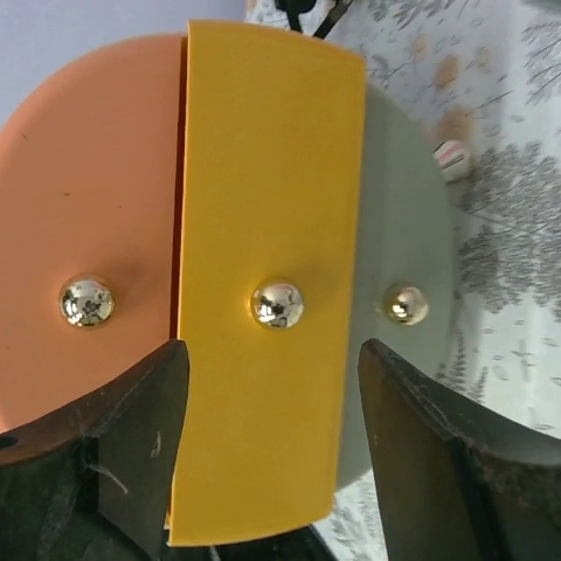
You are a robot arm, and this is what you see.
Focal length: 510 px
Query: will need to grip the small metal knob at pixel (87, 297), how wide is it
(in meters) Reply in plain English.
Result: The real width of the small metal knob at pixel (87, 297) is roughly 0.020 meters.
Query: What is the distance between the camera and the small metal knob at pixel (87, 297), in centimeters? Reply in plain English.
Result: The small metal knob at pixel (87, 297) appears at a camera distance of 19.1 centimeters.
